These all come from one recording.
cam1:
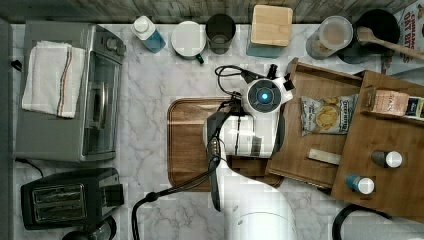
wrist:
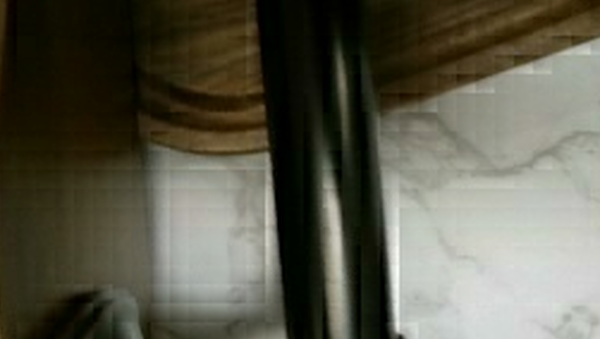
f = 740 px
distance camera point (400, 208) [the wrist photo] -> 21.4 cm
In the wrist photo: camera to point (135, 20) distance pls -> 20.2 cm
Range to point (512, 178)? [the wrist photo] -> 21.2 cm
